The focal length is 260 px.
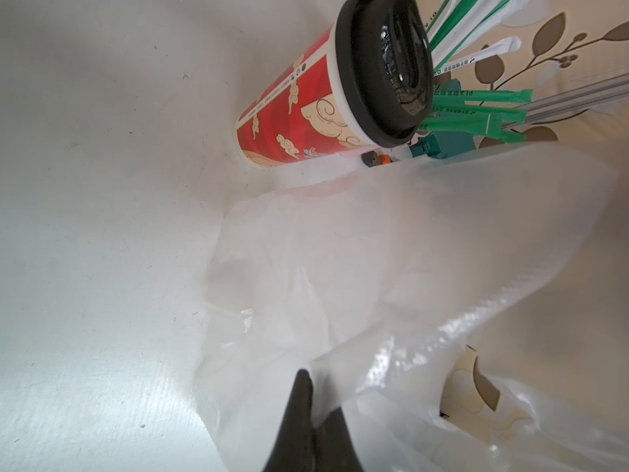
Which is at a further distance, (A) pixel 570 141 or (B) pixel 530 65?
(A) pixel 570 141

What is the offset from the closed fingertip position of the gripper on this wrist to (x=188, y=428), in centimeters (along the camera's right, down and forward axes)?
(-11.7, 11.7, 14.8)

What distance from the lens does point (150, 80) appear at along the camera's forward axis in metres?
0.224

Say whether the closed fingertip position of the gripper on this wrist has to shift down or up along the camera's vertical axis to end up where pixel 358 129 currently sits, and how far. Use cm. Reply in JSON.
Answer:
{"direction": "up", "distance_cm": 11.3}

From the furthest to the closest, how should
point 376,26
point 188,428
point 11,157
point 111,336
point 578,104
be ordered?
point 578,104 > point 188,428 > point 111,336 > point 11,157 > point 376,26

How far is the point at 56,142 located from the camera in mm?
186

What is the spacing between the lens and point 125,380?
0.696 ft

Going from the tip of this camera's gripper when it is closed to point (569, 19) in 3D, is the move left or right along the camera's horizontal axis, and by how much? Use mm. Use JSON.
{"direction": "right", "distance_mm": 446}

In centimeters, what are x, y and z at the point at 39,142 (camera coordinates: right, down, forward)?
(-18.9, -6.0, 18.0)

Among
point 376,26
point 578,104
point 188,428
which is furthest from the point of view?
point 578,104

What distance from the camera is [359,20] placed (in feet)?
0.479

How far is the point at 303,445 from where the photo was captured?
0.064 meters

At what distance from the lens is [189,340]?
245 mm

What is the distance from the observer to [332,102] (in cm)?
16.3

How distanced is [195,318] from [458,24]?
33.7 cm

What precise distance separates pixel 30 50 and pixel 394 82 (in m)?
0.243

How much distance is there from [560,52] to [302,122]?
64.1 cm

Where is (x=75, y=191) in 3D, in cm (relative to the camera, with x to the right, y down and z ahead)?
(-17.6, -3.1, 19.2)

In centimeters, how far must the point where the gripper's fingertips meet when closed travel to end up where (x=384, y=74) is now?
14.9

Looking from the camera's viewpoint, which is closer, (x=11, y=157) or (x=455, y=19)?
(x=11, y=157)

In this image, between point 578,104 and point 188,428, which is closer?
point 188,428

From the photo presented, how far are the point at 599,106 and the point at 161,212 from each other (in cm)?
86.7

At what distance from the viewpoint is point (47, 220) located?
182 millimetres

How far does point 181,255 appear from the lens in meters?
0.240

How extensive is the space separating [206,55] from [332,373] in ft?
0.951

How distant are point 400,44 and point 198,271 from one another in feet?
0.764

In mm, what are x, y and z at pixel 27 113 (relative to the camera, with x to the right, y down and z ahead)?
(-194, -78, 176)
